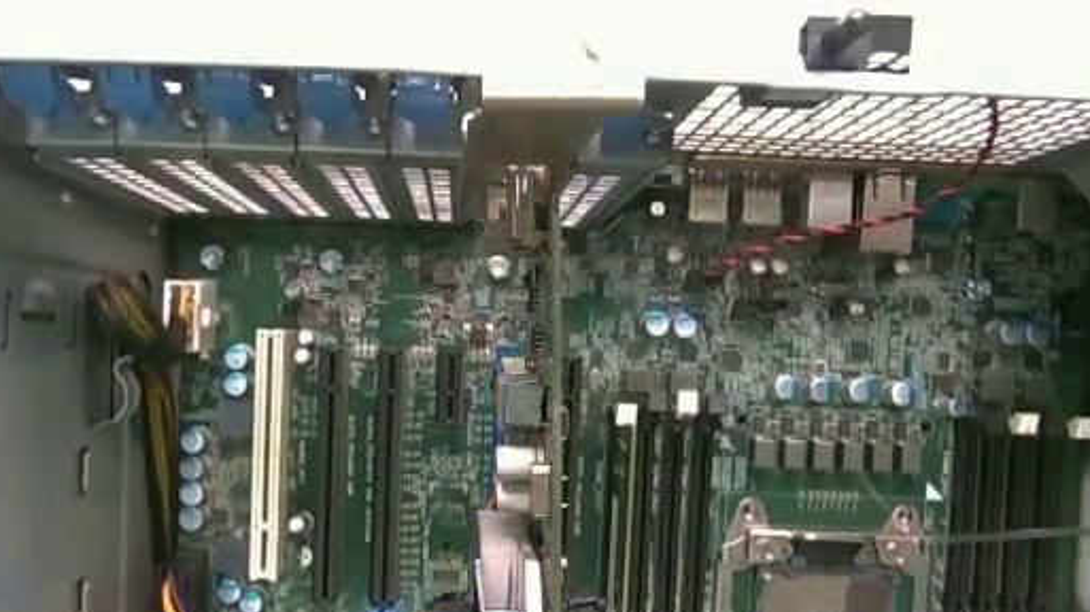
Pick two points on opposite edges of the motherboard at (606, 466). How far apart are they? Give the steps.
True size ≈ 30.9 cm
Edges: (181, 453), (1056, 480)
Size in the image = √((1056 - 181)² + (480 - 453)²) = 875 px
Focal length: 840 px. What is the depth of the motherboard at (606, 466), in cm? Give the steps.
Depth = focal length × true size / size in the image = 840 × 30.9 / 875 = 29.7 cm
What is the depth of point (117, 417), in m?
0.247
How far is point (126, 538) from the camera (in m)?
0.270
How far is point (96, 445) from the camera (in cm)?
24.7
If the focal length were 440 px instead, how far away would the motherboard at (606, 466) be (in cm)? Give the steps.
Depth = focal length × true size / size in the image = 440 × 30.9 / 875 = 15.5 cm
